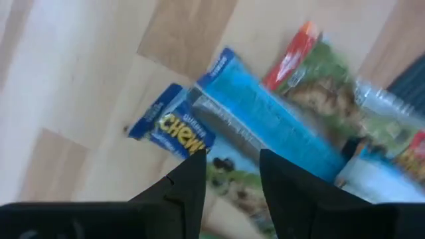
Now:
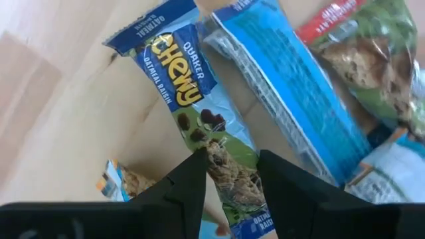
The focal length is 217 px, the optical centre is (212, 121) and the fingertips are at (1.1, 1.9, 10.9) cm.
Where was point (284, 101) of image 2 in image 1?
[263, 141]
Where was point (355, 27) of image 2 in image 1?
[304, 74]
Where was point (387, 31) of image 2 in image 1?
[328, 73]
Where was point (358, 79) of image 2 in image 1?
[318, 111]
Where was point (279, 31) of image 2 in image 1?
[247, 87]
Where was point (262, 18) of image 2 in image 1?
[233, 80]
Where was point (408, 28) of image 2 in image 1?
[342, 69]
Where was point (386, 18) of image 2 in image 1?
[326, 64]
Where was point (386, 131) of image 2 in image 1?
[354, 145]
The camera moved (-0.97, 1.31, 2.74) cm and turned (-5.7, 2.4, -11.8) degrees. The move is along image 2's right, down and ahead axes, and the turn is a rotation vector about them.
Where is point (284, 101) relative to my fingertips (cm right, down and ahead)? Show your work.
Match in image 1: (263, 141)
Lens distortion: small
Corrected for the turn = (263, 141) rotated by (5.7, -2.4, 11.8) degrees = (250, 128)
Parallax in x = 250 - 284 = -34 px
Pixels from centre = 250 - 212 = 38 px
Depth = (focal length · move right - pixels from centre · move ahead) / parallax = (217 · (-0.97) - 38 · 2.74) / (-34) = (-210.49 - 104.12) / (-34) = -314.61 / (-34) = 9.3 cm
Right of the camera = (x - centre x) · depth / focal length = (284 - 212) · 9.3 / 217 = 3.1 cm
Down from the camera = (y - centre y) · depth / focal length = (101 - 121) · 9.3 / 217 = -0.9 cm
Offset = (right, down, depth) - fingertips = (3.1, -0.9, 9.3) - (1.1, 1.9, 10.9) = (2.0, -2.8, -1.6) cm
Between the fingers? no
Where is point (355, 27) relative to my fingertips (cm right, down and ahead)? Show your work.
Match in image 1: (304, 74)
Lens distortion: small
Corrected for the turn = (304, 74) rotated by (5.7, -2.4, 11.8) degrees = (305, 71)
Parallax in x = 305 - 355 = -50 px
Pixels from centre = 305 - 212 = 93 px
Depth = (focal length · move right - pixels from centre · move ahead) / parallax = (217 · (-0.97) - 93 · 2.74) / (-50) = (-210.49 - 254.82) / (-50) = -465.31 / (-50) = 9.3 cm
Right of the camera = (x - centre x) · depth / focal length = (355 - 212) · 9.3 / 217 = 6.1 cm
Down from the camera = (y - centre y) · depth / focal length = (27 - 121) · 9.3 / 217 = -4.0 cm
Offset = (right, down, depth) - fingertips = (6.1, -4.0, 9.3) - (1.1, 1.9, 10.9) = (5.0, -5.9, -1.6) cm
Between the fingers? no
